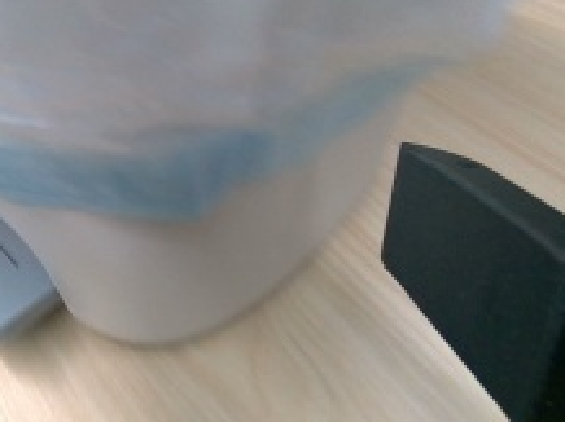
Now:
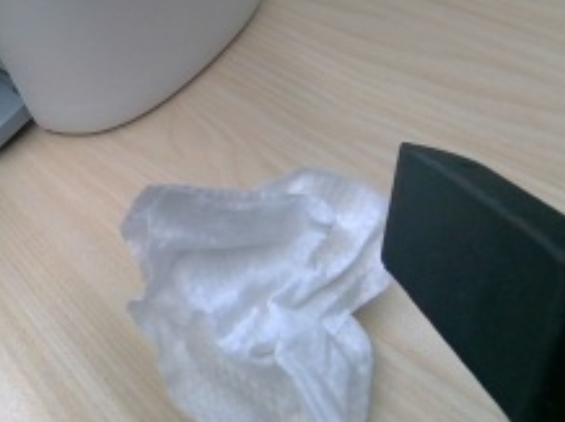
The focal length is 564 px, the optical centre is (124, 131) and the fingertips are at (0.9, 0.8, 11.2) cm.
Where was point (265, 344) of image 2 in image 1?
out of view
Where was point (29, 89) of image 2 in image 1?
[74, 296]
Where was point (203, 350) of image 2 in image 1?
out of view
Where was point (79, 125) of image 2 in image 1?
[133, 337]
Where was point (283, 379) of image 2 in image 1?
out of view
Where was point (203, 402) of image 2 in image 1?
out of view
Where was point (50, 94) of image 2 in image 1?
[104, 309]
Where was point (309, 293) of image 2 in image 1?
out of view
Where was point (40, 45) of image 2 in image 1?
[105, 275]
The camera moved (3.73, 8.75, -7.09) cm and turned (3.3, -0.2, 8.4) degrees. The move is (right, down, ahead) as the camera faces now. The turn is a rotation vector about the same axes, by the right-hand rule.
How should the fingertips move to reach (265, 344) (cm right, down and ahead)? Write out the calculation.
Same point in image 1: out of view, so can't triangulate
Depth ≈ 16.7 cm
Right of the camera = (x − centre x) × depth / focal length = (265 − 124) × 16.7 / 564 = 4.2 cm
Down from the camera = (y − centre y) × depth / focal length = (344 − 131) × 16.7 / 564 = 6.3 cm
From the fingertips = (right, down, depth) − fingertips = (4.2, 6.3, 16.7) − (0.9, 0.8, 11.2) = (3.3, 5.5, 5.5) cm
Would the fingertips close on that exact spot? no
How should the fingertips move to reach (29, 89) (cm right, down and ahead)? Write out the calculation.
Same point in image 1: (74, 296)
Lens distortion: small
With the camera's turn undone = (74, 296) rotated by (-3.3, 0.2, -8.4) degrees = (103, 337)
Shift in y = 337 − 89 = 248 px
Pixels from centre = 337 − 131 = 206 px
Depth = (focal length × move down − pixels from centre × move ahead) / shift = (564 × 8.75 − 206 × (-7.09)) / 248 = (4935 − (-1460.54)) / 248 = 6395.54 / 248 = 25.8 cm
Right of the camera = (x − centre x) × depth / focal length = (29 − 124) × 25.8 / 564 = -4.3 cm
Down from the camera = (y − centre y) × depth / focal length = (89 − 131) × 25.8 / 564 = -1.9 cm
From the fingertips = (right, down, depth) − fingertips = (-4.3, -1.9, 25.8) − (0.9, 0.8, 11.2) = (-5.2, -2.7, 14.6) cm
Would the fingertips close on that exact spot? no
